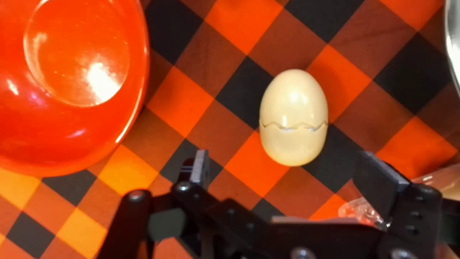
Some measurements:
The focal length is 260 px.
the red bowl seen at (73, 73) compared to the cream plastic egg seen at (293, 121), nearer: the cream plastic egg
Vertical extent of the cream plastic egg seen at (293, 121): 3.9 centimetres
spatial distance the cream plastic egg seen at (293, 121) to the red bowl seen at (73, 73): 17.6 centimetres
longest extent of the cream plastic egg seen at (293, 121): 6.3 centimetres
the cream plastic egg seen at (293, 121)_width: 4.3 centimetres
